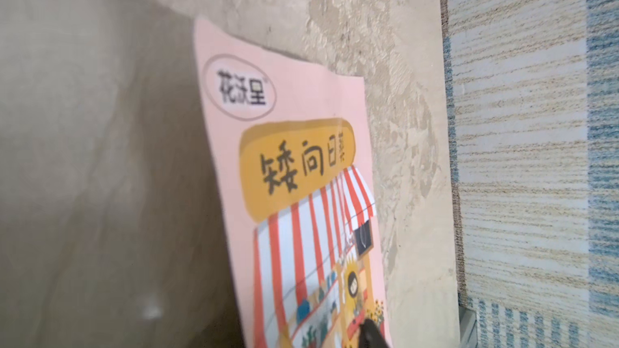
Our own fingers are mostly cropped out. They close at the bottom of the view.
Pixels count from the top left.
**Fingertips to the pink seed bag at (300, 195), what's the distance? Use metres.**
Approximately 0.048 m.

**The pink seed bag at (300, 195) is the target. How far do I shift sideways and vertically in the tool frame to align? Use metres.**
Left by 0.006 m, up by 0.046 m.

